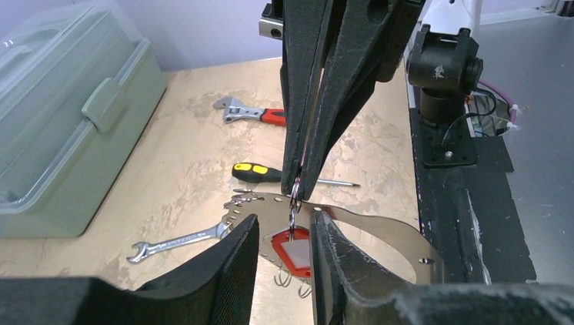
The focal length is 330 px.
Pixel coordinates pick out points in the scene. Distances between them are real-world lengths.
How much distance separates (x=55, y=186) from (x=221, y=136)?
264 millimetres

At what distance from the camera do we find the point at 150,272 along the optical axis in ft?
1.556

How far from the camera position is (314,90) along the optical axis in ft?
0.425

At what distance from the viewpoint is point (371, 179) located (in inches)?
18.71

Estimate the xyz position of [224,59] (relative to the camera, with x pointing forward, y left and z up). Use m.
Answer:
(0.845, 0.157, 0.260)

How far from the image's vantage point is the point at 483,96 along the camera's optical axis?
1.645 ft

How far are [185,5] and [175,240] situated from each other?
21.02 inches

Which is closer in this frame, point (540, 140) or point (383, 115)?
point (540, 140)

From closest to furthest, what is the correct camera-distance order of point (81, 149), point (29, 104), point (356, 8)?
point (356, 8) < point (29, 104) < point (81, 149)

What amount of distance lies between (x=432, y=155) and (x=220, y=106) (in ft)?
1.365

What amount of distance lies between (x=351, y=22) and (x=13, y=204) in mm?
530

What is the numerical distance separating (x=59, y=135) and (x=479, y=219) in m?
0.607

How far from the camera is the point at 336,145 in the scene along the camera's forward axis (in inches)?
21.01

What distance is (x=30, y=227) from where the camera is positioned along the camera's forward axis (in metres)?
0.521

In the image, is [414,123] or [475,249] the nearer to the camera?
[475,249]

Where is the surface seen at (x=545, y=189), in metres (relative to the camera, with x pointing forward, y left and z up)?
(0.387, -0.320, -0.034)

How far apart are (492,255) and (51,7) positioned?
94.8 cm

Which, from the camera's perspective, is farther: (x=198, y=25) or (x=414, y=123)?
(x=198, y=25)

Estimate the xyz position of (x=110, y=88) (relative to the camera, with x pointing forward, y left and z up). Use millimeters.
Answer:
(588, 305, 129)

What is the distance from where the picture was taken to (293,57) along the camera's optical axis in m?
0.127

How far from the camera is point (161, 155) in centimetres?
63.4

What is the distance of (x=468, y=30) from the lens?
38.0 centimetres

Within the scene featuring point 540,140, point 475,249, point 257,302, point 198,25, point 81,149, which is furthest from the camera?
point 198,25
